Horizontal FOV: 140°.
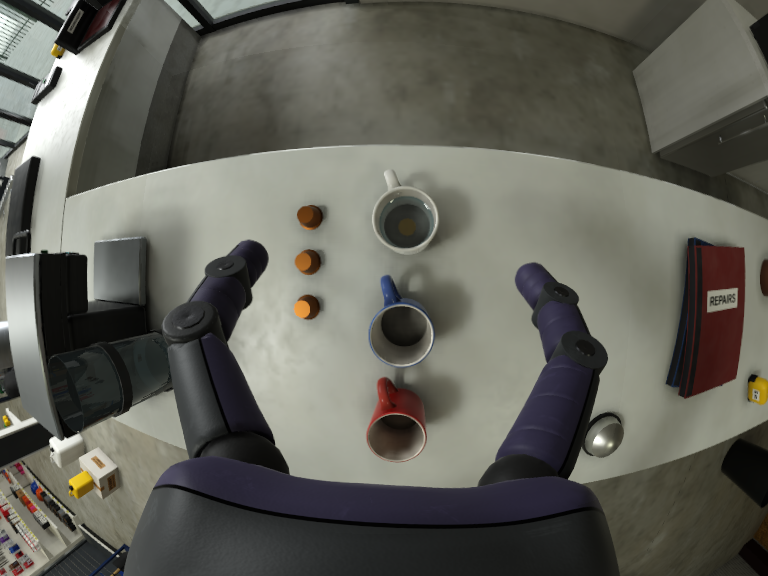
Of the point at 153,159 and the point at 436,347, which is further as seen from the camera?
the point at 153,159

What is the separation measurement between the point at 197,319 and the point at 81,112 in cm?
113.7

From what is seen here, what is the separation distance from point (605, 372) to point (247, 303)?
55.9 cm

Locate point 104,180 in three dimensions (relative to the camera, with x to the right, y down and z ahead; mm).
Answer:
(-1370, -527, 1038)

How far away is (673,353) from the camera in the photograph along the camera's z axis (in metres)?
0.415

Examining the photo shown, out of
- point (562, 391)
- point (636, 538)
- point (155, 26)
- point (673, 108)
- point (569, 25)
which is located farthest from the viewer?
point (636, 538)

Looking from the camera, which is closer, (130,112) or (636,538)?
(130,112)

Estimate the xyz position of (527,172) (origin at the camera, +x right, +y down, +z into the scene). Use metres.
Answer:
(0.225, -0.181, 0.434)

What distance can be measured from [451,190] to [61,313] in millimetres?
654

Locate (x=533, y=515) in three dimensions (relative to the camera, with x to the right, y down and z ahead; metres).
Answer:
(0.022, 0.033, 0.034)

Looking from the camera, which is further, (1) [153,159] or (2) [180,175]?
(1) [153,159]

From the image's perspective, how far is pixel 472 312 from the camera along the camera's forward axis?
455mm

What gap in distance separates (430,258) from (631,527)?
2.661 m

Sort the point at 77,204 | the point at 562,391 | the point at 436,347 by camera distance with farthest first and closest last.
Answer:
the point at 77,204 > the point at 436,347 > the point at 562,391

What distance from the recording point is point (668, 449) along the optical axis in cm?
42.1

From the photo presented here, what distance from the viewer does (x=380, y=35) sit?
132.4 centimetres

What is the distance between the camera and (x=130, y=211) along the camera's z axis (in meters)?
0.513

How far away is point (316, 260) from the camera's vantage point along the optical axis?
0.464 meters

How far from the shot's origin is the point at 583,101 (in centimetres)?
123.5

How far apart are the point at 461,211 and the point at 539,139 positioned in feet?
3.983

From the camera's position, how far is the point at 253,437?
5.6 cm

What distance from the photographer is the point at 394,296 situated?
1.247 ft

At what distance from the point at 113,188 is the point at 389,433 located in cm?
79.5
